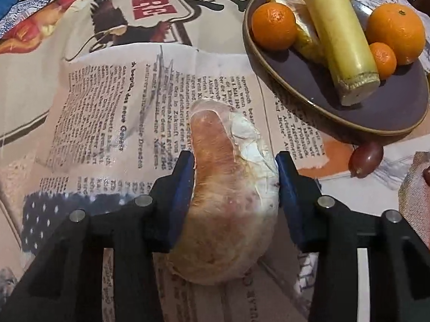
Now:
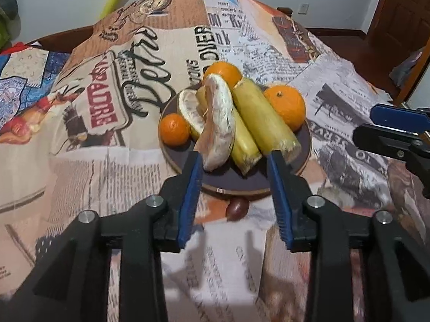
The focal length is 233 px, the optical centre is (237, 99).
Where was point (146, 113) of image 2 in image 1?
[221, 6]
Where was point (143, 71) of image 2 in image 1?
out of view
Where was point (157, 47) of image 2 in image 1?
out of view
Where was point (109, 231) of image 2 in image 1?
on the gripper
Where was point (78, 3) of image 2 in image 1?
out of view
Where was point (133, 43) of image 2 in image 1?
out of view
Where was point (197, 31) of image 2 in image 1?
out of view
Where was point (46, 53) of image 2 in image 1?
out of view
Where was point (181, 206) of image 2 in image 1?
on the gripper
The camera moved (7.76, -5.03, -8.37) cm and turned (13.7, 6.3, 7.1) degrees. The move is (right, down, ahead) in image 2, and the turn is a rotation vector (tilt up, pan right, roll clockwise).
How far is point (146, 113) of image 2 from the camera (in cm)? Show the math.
In image 1: (221, 6)
Lens distortion: too large to triangulate
Depth ≈ 29.7 cm
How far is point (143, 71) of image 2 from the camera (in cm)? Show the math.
In image 1: out of view, so can't triangulate
Depth ≈ 39.3 cm
